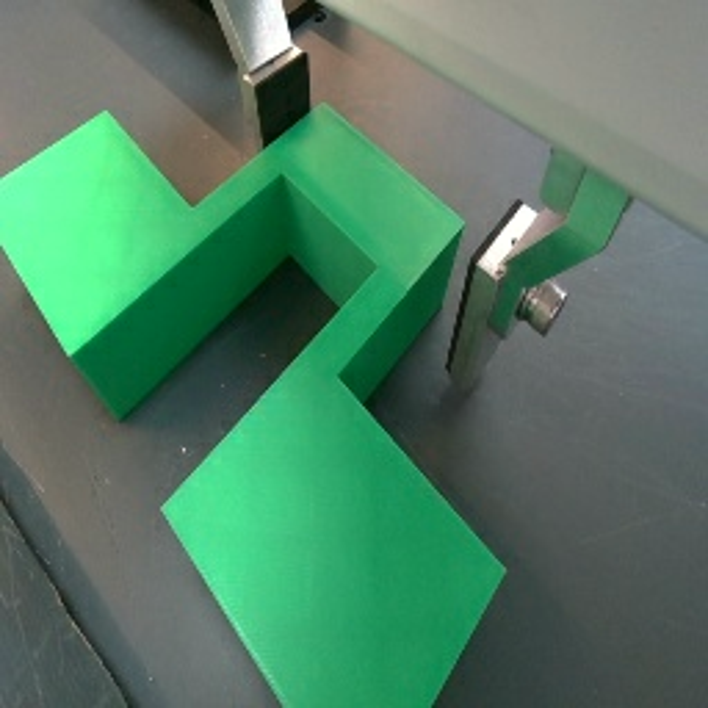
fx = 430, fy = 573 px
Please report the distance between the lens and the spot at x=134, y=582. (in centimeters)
Approx. 11.5 cm.
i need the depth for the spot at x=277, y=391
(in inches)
Approx. 4.8 in.
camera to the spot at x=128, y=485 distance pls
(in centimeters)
Approx. 12.6 cm.
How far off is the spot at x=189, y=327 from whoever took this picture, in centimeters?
Approx. 13.7 cm.
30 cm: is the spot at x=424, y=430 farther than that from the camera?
No.
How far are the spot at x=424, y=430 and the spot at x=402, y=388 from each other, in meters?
Approx. 0.013 m.
